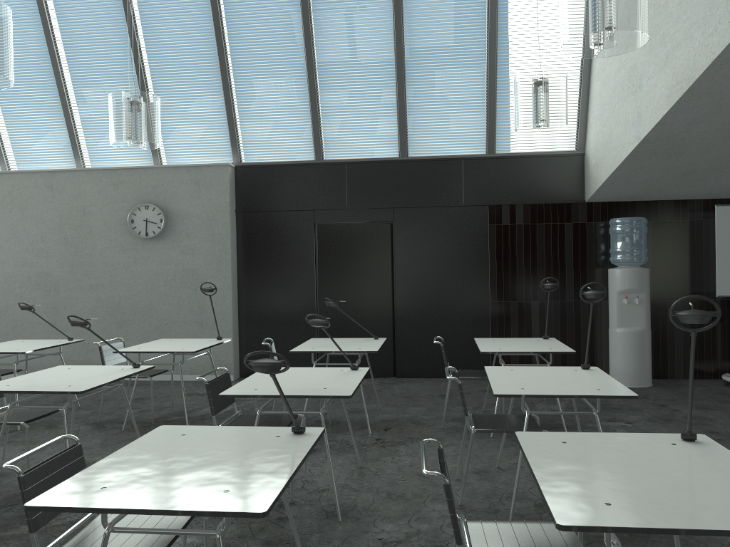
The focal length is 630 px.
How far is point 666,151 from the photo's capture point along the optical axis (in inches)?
212

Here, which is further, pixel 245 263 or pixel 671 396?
pixel 245 263

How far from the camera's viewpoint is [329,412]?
524 centimetres

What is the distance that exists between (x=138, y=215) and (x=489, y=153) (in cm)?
411

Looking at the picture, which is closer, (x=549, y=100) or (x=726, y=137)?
(x=549, y=100)

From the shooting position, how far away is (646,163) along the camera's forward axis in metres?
5.70

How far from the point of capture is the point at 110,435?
502cm

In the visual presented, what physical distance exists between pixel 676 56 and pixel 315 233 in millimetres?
4255

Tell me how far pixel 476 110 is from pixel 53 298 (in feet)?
17.8

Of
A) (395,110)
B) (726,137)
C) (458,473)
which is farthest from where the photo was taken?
(395,110)

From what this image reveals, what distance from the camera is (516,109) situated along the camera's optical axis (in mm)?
4376

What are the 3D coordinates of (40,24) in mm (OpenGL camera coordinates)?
(-3715, 2851, -7233)

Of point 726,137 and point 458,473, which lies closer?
point 458,473

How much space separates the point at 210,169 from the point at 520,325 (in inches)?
157

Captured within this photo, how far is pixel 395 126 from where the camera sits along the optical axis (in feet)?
23.6

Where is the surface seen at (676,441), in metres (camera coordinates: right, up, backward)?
(1.13, -0.61, -2.30)

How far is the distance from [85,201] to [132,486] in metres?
6.36

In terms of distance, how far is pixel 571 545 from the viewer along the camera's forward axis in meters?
2.04

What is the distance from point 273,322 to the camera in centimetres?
750

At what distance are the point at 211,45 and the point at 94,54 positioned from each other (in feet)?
4.60

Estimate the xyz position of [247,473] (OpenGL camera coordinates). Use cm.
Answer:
(-38, -64, -203)

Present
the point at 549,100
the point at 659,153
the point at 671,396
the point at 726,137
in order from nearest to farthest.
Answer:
the point at 549,100 < the point at 726,137 < the point at 659,153 < the point at 671,396

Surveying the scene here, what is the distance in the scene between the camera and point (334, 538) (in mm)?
3075
